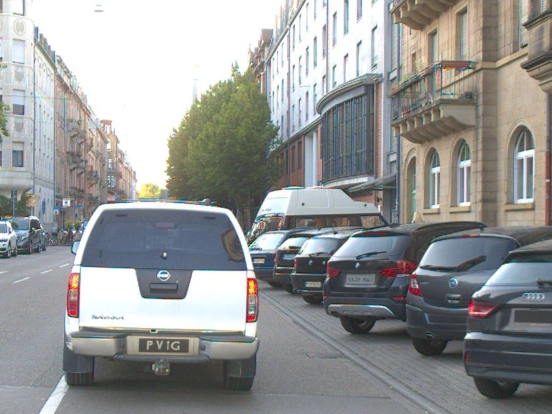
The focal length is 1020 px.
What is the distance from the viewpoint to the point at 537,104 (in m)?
25.8

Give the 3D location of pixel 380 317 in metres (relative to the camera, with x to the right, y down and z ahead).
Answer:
(1.52, 1.54, 15.07)

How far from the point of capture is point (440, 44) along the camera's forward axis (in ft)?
108

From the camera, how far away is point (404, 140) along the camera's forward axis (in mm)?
39714

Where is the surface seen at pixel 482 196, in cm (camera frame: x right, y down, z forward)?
(563, -27, 2863)

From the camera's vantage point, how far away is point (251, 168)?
69.6m

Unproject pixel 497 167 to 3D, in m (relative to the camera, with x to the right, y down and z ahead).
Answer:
(6.01, -1.02, 28.62)

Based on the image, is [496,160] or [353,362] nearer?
[353,362]

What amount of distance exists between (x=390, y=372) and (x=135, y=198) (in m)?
3.42

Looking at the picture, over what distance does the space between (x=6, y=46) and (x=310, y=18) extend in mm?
22788

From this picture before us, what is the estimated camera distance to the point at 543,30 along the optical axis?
885 inches

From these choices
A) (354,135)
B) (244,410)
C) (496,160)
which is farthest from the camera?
(354,135)

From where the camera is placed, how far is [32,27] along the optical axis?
247 feet

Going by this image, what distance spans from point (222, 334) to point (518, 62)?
19912mm

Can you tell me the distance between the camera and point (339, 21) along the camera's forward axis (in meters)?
55.0

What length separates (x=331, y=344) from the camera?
14386 mm

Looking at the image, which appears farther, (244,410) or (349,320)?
(349,320)

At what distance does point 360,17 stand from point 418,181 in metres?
16.2

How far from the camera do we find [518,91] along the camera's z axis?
26974 millimetres

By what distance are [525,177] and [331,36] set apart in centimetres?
3163

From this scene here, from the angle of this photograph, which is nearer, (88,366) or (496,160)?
(88,366)

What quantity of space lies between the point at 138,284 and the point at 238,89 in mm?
61916

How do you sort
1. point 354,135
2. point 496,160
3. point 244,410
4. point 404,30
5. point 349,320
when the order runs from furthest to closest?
point 354,135, point 404,30, point 496,160, point 349,320, point 244,410
